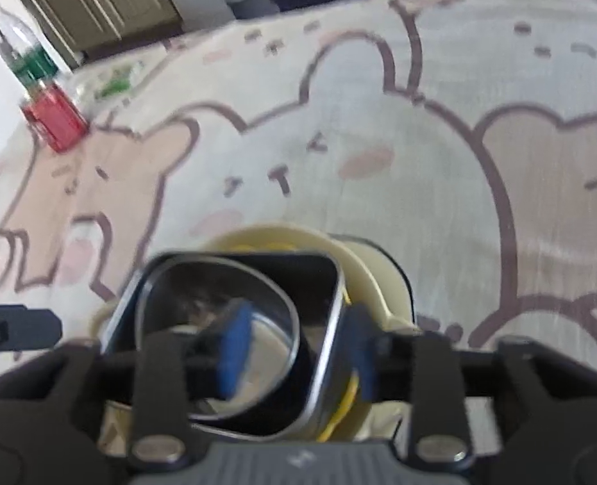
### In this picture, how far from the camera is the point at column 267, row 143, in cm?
From where the picture was taken, the point at column 267, row 143 is about 46.3 cm away.

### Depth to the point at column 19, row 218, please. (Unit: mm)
The point at column 19, row 218 sits 560 mm from the camera.

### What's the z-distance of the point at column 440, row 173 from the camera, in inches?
Relative to the camera, the point at column 440, row 173 sits at a depth of 14.5 in.

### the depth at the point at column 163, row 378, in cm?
The distance from the camera to the point at column 163, row 378 is 7.6 cm.

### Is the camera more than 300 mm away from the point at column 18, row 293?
yes

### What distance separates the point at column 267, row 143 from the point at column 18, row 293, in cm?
Between the point at column 267, row 143 and the point at column 18, row 293, the distance is 33.0 cm.

